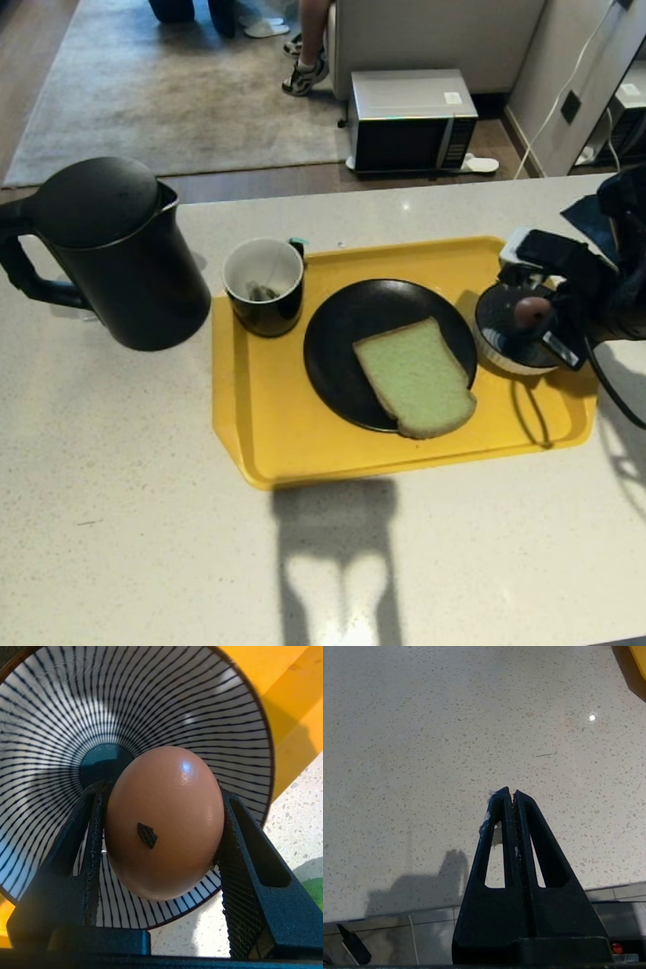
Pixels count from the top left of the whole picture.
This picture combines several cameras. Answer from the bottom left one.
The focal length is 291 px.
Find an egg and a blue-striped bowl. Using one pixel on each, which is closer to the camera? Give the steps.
Egg: pixel (164, 823), depth ≈ 8.9 cm
Blue-striped bowl: pixel (32, 758), depth ≈ 11.4 cm
Comparison: 8.9 < 11.4
Answer: egg
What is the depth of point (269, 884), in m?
0.083
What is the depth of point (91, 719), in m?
0.128
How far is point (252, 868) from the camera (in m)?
0.080
